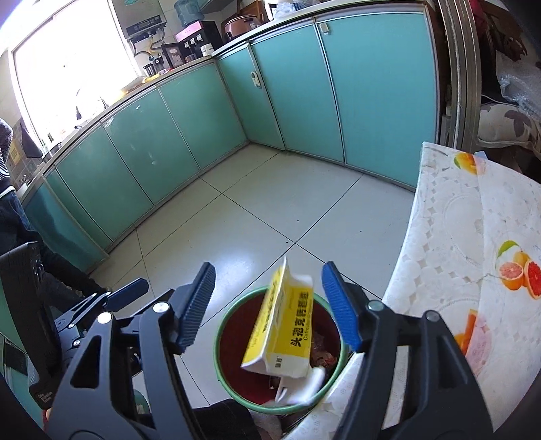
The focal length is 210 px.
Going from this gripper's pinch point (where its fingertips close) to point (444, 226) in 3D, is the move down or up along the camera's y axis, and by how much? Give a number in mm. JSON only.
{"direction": "up", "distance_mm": 24}

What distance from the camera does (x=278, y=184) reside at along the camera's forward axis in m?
1.049

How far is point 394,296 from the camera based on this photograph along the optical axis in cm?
12.0

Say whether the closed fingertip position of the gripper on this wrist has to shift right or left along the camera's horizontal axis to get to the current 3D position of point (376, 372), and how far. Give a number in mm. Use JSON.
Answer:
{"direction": "right", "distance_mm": 30}

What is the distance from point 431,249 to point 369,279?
19.69 inches

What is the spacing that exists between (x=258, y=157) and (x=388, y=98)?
35.89 inches

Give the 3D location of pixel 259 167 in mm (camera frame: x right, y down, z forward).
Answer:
(-59, -271, 1234)

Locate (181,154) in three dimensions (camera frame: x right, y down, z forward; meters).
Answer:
(-0.580, -0.377, 1.251)

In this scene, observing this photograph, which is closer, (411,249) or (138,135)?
(411,249)

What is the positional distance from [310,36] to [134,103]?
1.012 m

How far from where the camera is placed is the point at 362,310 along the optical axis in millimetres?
73

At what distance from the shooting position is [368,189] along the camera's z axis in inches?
32.49

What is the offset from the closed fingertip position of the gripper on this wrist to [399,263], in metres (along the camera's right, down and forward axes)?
(0.101, 0.004, 0.007)

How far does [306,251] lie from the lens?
716 mm

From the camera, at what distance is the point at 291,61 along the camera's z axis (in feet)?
2.389

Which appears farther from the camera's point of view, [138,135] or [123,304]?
[138,135]

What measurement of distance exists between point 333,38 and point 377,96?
26.5 cm

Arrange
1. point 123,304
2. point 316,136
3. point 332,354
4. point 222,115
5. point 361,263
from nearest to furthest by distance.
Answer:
point 123,304 < point 332,354 < point 361,263 < point 316,136 < point 222,115

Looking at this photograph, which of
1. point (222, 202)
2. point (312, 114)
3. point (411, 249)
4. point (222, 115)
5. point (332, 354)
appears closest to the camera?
point (411, 249)

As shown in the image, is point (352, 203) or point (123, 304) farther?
point (352, 203)

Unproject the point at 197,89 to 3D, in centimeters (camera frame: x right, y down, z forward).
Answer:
(-46.2, -79.2, 112.2)

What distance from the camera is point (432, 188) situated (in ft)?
0.556

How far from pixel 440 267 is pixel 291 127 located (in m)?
1.056

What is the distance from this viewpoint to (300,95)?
84.4 centimetres

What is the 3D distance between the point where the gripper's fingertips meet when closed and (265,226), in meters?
0.740

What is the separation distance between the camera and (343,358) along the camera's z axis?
24.6 centimetres

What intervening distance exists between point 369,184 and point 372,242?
305 mm
